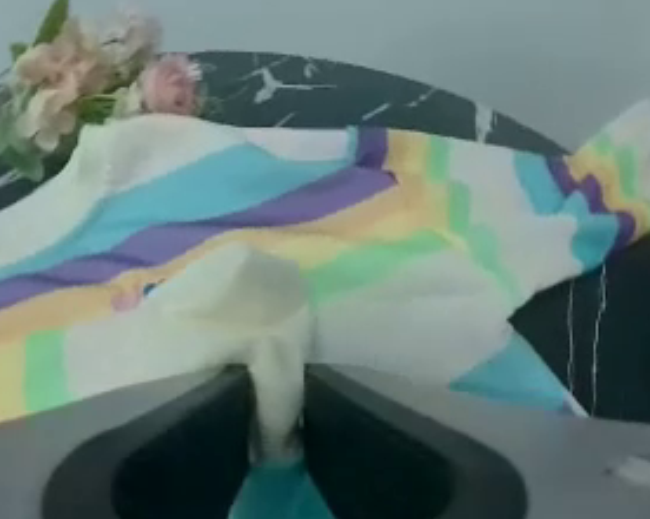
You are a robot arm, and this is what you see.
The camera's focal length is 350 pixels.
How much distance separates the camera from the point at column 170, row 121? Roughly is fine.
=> 18 cm
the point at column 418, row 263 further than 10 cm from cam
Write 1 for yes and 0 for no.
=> 1
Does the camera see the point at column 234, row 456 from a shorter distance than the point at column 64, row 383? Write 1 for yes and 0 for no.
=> 1
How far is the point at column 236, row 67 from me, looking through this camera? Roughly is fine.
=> 35 cm
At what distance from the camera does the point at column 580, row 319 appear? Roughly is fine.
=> 18 cm
